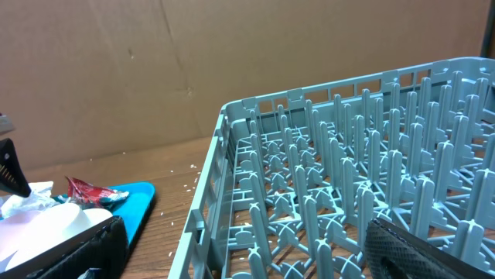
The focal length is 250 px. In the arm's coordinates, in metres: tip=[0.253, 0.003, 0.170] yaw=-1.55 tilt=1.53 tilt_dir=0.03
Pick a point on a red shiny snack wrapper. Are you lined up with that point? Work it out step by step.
Red shiny snack wrapper: pixel (88, 194)
Where the gripper would land, going straight down: below the picture
Gap right in the picture ≈ -0.313 m
Gap up in the picture ≈ 0.277 m
Picture right, in the arm's axes = (cos(yaw), sin(yaw)) = (cos(-1.55), sin(-1.55)) = (0.021, -1.000)
Picture up, in the arm's axes = (-sin(yaw), cos(yaw)) = (1.000, 0.021)
Move = gap right * picture right + gap up * picture up = -0.313 * (0.021, -1.000) + 0.277 * (1.000, 0.021) = (0.270, 0.319) m
Target = tip + move = (0.253, 0.003) + (0.270, 0.319) = (0.523, 0.322) m
Distance to move = sqrt(0.270^2 + 0.319^2) = 0.418 m
Lined up (within 0.02 m)? 0.418 >= 0.02, so no
